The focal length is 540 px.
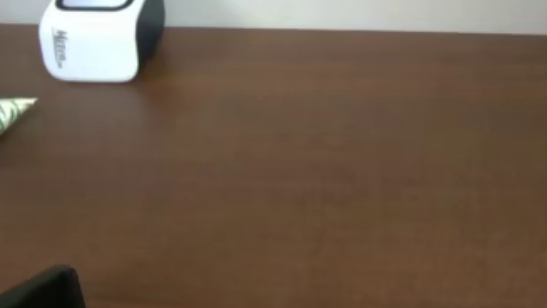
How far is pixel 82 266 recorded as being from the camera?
0.345 metres

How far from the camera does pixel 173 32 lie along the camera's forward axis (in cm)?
63.1

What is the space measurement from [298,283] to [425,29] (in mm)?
390

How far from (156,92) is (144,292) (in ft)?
0.772

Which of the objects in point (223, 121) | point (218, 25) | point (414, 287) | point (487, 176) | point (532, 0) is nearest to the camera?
point (414, 287)

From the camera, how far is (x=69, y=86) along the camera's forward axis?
21.02 inches

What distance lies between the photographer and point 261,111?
1.564 ft

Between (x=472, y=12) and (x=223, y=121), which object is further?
(x=472, y=12)

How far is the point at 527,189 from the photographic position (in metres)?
0.369

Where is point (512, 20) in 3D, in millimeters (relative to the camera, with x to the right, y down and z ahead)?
(272, -150, 578)

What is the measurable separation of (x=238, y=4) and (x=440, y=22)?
234 mm

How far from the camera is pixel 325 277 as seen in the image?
0.322m

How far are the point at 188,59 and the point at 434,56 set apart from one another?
0.256 metres

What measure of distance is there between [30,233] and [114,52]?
20.2 centimetres

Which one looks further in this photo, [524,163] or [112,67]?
[112,67]

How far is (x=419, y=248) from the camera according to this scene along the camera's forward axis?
33.4cm

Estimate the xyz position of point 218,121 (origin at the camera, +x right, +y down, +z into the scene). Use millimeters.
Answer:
(-45, -28, 468)

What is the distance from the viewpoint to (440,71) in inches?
20.52

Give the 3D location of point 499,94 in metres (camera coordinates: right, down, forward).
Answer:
(0.209, -0.054, 0.478)

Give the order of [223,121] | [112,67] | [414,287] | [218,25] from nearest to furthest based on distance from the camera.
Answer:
[414,287], [223,121], [112,67], [218,25]

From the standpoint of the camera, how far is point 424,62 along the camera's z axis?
53.7 centimetres

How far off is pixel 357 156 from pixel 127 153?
0.579 feet

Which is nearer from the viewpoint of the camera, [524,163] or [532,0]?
[524,163]
